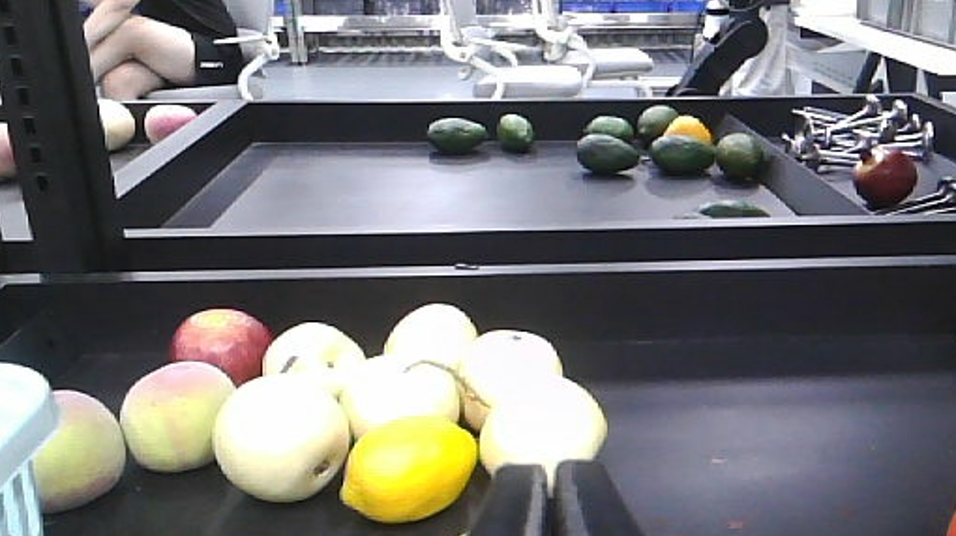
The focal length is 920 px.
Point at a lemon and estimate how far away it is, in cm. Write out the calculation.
Location: (411, 465)
Opposite edges: (345, 469), (473, 469)
Apparent span = 473 - 345 = 128 px
Real span ≈ 8.2 cm
Distance = focal length * real span / apparent span = 920 * 8.2 / 128 = 58.9 cm
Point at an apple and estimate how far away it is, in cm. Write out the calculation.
Location: (169, 405)
Opposite edges: (155, 471), (188, 361)
Apparent span = sqrt((188 - 155)^2 + (471 - 361)^2) = 115 px
Real span ≈ 7.9 cm
Distance = focal length * real span / apparent span = 920 * 7.9 / 115 = 63.2 cm
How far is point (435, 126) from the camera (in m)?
1.500
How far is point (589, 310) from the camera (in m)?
0.844
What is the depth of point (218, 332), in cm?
72.2
